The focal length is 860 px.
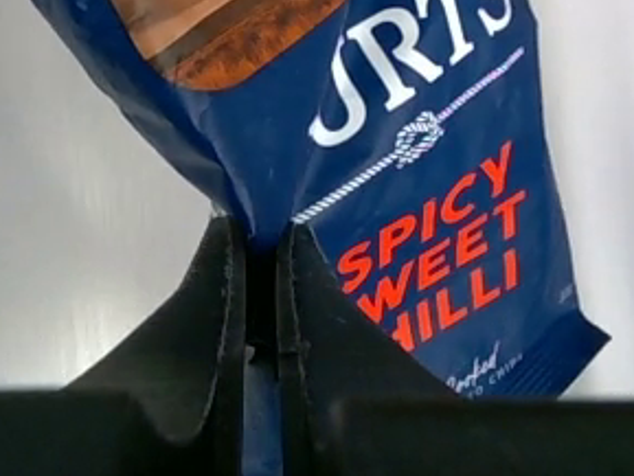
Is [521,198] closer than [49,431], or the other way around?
[49,431]

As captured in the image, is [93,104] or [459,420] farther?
[93,104]

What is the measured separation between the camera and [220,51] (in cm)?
12.0

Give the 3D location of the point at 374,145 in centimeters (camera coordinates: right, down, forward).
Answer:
(1.0, -1.7, 15.9)

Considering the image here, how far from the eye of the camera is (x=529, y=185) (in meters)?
0.204

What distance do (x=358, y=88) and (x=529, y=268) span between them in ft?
0.285

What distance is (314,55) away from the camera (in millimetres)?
133

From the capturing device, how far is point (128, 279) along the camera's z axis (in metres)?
0.313

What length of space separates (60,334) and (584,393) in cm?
34.5

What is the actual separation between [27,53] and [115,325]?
101mm

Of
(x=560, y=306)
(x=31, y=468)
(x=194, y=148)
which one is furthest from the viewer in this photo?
(x=560, y=306)

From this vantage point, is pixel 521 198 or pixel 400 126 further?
pixel 521 198

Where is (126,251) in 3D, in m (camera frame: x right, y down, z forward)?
(-0.070, 0.004, 0.312)

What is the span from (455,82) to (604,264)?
1.331 ft

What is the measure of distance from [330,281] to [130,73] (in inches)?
1.55

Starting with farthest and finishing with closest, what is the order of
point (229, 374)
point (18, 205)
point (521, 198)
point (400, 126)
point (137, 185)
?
point (137, 185) > point (18, 205) > point (521, 198) > point (400, 126) > point (229, 374)

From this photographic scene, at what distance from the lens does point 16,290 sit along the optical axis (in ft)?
0.933

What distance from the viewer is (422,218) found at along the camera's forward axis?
0.585ft

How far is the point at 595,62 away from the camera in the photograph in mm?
537

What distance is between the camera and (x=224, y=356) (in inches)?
3.60

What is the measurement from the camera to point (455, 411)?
3.5 cm

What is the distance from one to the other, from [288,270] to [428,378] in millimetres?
42

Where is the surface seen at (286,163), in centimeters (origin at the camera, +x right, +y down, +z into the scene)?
(-0.5, -1.2, 13.3)
